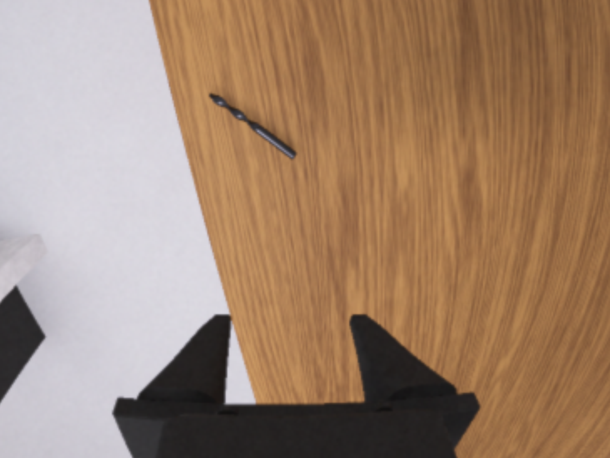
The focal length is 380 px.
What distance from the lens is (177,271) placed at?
1.38 metres

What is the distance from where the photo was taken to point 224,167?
8.88 inches

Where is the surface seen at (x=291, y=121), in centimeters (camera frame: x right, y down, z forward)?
(-0.7, -6.1, 21.2)

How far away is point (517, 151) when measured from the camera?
213mm

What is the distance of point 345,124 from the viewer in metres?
0.21

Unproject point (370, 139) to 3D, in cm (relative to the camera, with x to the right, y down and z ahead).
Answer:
(3.8, -5.2, 21.6)

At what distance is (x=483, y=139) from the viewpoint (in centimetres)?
21.2

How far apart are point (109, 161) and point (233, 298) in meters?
1.12

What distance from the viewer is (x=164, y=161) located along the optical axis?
1.18 meters

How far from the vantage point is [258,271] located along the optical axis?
0.26 meters

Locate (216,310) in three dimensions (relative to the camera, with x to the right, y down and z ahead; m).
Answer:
(-0.348, 0.319, 1.456)

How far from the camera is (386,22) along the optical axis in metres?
0.18

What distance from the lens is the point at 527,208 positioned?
0.23 metres
